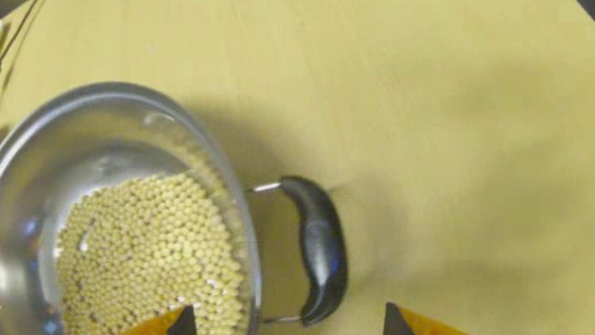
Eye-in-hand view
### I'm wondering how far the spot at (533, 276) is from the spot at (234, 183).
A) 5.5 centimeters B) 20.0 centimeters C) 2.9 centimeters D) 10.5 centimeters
B) 20.0 centimeters

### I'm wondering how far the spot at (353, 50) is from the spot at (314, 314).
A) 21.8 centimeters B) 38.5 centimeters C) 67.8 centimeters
A) 21.8 centimeters

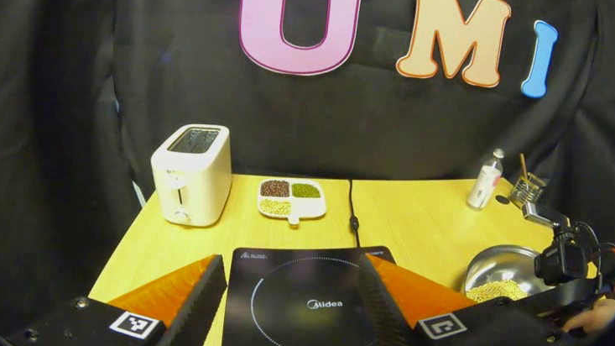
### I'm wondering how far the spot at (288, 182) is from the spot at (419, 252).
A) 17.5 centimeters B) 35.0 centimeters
B) 35.0 centimeters

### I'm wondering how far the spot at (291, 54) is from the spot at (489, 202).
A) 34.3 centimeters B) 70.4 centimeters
B) 70.4 centimeters

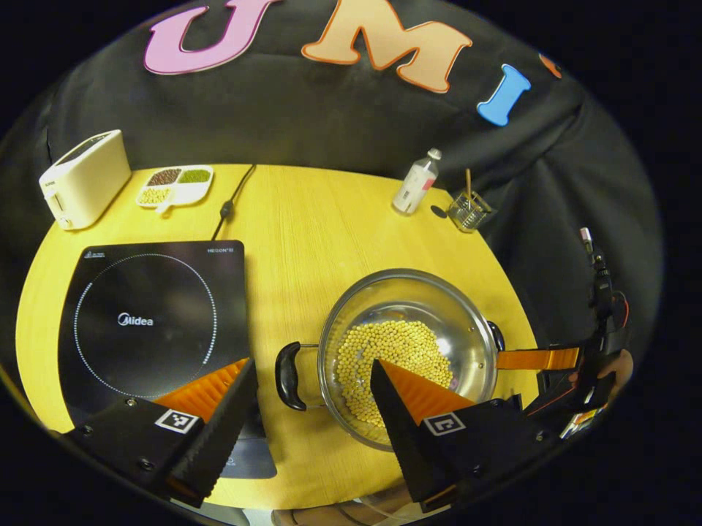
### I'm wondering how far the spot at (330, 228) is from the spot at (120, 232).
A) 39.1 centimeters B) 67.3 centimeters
A) 39.1 centimeters

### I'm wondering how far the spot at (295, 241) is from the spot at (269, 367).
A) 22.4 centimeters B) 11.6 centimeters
A) 22.4 centimeters

